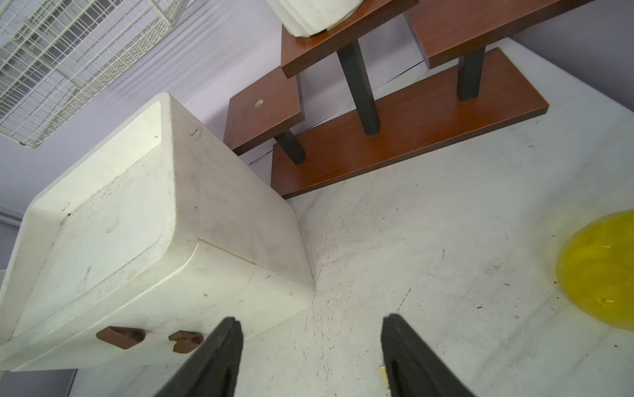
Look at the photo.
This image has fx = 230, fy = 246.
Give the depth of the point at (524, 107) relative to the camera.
The z-distance from the camera to the point at (524, 107) is 13.6 in.
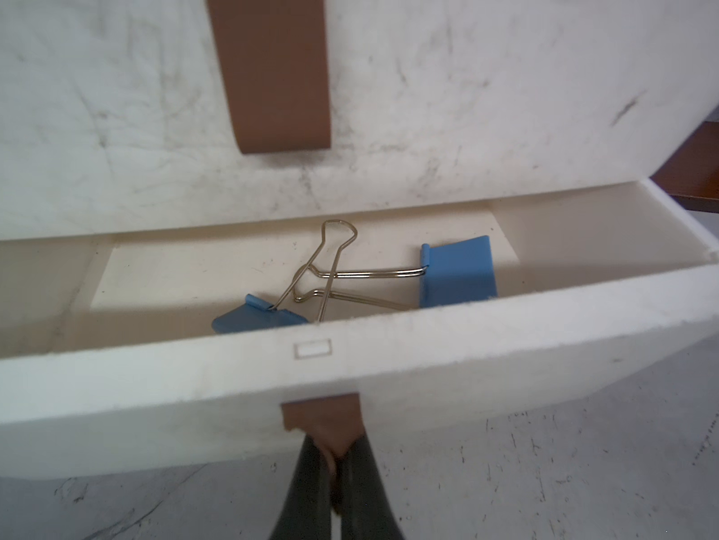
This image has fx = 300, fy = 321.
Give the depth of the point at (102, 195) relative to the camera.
The z-distance from the camera to the point at (102, 195) is 3.0 in.
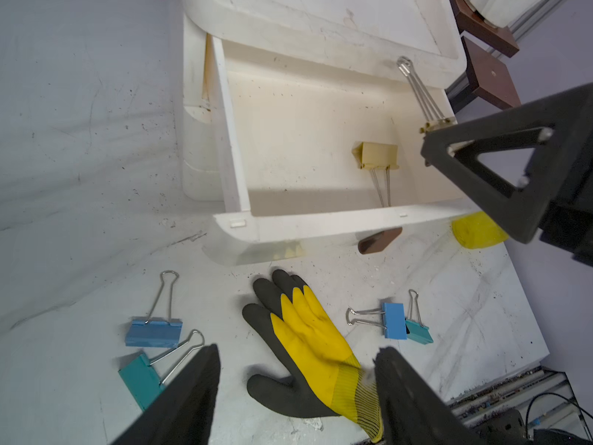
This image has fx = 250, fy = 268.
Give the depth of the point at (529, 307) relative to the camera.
The z-distance from the camera to the point at (529, 307) is 22.5 in.
